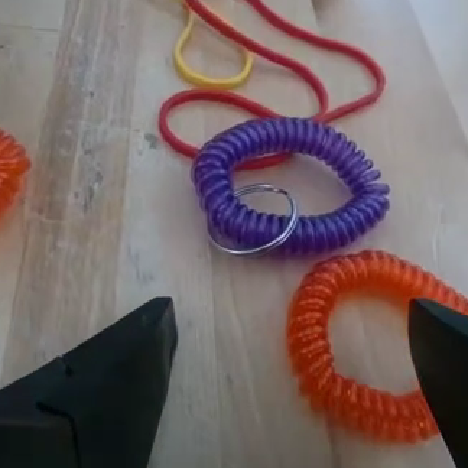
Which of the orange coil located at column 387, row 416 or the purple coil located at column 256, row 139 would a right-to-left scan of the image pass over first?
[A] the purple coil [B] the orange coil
[B]
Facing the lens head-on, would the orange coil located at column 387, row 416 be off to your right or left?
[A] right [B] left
[B]
